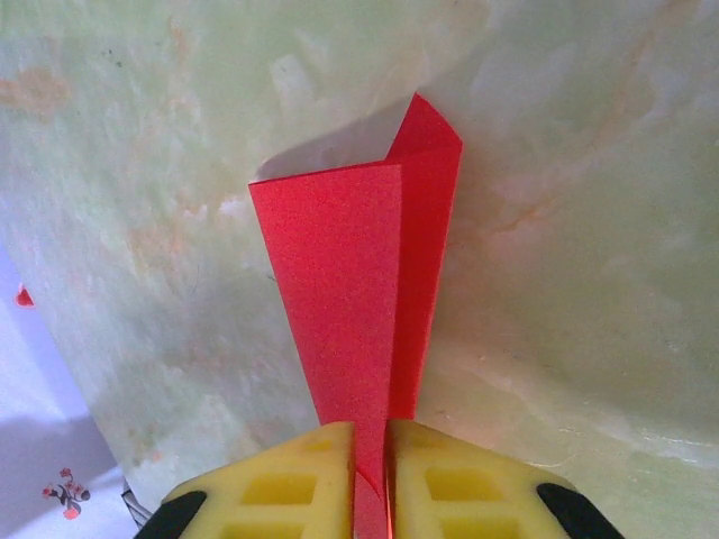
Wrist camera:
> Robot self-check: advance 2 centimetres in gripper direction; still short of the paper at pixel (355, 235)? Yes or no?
Yes
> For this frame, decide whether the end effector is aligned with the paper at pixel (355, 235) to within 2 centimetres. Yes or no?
No
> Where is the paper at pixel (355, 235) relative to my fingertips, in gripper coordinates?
Left by 0.4 centimetres, up by 3.4 centimetres and forward by 3.4 centimetres
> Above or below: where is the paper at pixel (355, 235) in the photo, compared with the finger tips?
Above
